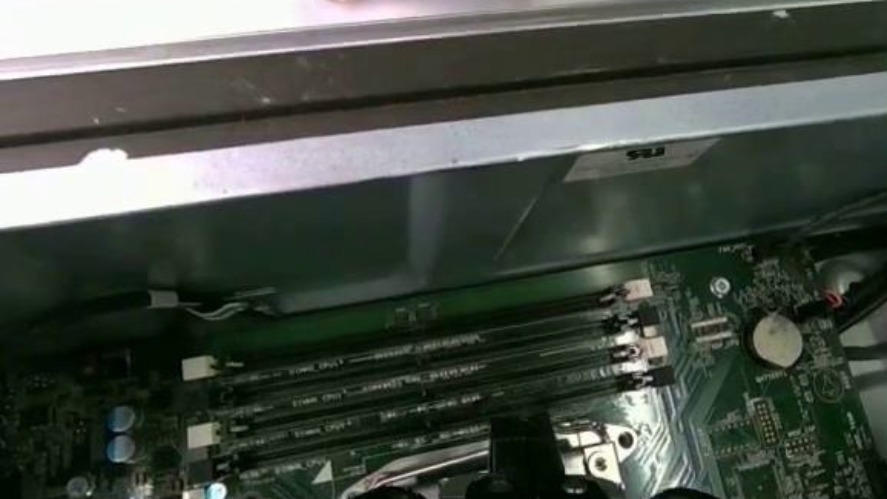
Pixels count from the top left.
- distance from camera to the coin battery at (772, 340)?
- ~227 millimetres.
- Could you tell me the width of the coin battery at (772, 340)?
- ~21 millimetres.
